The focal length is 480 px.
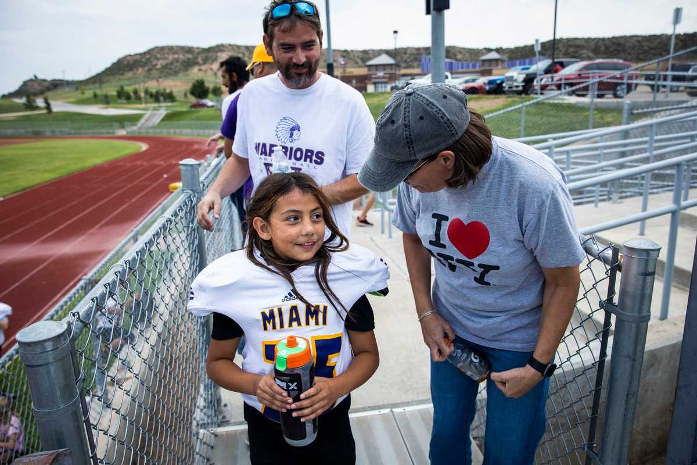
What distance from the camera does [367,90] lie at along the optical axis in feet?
218

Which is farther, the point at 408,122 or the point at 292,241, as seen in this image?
the point at 292,241

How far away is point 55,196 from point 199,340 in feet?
87.7

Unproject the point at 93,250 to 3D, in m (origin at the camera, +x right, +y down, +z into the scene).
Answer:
(-8.93, 0.62, 16.70)

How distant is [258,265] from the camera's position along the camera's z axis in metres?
1.72

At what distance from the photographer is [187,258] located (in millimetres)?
2629

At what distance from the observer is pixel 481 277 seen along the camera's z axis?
170cm

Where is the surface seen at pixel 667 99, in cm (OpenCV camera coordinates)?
(1032, -431, 1540)

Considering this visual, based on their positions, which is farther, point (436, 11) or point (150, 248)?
point (436, 11)

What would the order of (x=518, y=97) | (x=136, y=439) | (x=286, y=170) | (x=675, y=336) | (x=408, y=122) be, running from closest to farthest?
(x=408, y=122), (x=286, y=170), (x=136, y=439), (x=675, y=336), (x=518, y=97)

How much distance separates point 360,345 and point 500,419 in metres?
0.60

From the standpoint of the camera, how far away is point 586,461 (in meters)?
1.89

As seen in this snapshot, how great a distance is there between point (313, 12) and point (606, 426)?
2.16 m

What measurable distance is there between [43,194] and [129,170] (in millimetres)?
5816

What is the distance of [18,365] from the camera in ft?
16.1

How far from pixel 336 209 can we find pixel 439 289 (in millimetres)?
696

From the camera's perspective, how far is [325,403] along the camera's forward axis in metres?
1.54

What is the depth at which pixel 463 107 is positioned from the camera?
1.48 m

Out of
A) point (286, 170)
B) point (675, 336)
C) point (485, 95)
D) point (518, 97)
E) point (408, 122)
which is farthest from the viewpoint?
point (485, 95)

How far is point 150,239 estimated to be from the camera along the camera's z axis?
1.85 metres

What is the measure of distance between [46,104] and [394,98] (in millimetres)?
56891

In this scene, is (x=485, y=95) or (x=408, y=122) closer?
(x=408, y=122)

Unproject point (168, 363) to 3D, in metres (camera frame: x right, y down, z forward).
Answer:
(-0.84, 0.61, 2.23)
